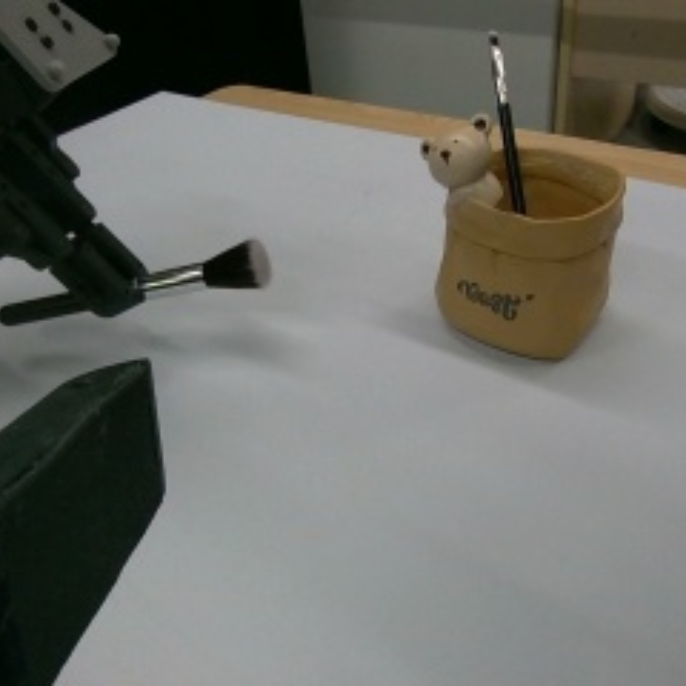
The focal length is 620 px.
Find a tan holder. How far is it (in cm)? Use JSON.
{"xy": [524, 258], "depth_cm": 26.1}
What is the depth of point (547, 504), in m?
0.235
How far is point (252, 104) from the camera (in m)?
0.676
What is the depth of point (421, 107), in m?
1.713
